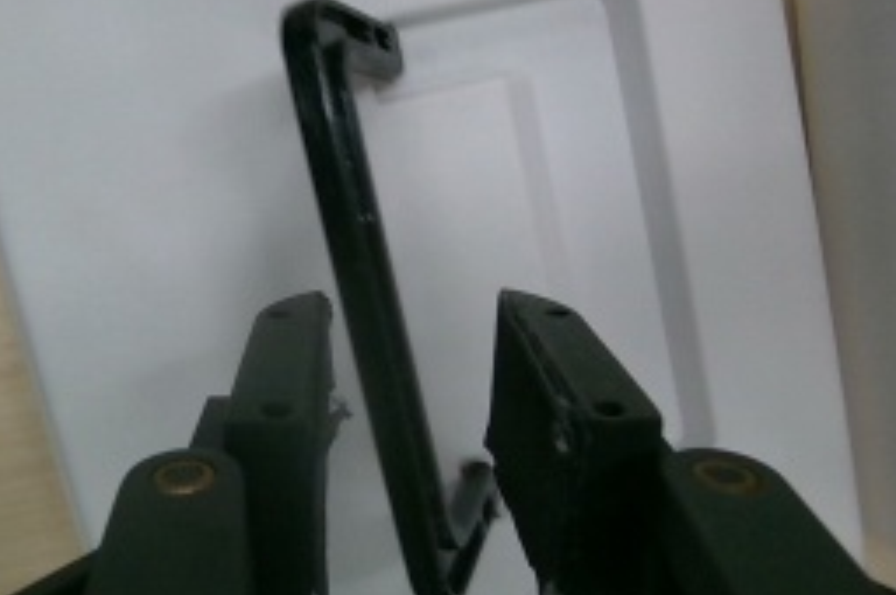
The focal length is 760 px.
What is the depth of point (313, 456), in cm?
7.7
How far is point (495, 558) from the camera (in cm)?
17.6
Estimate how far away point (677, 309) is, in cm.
17.6
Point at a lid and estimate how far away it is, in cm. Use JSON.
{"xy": [124, 152], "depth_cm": 15.6}
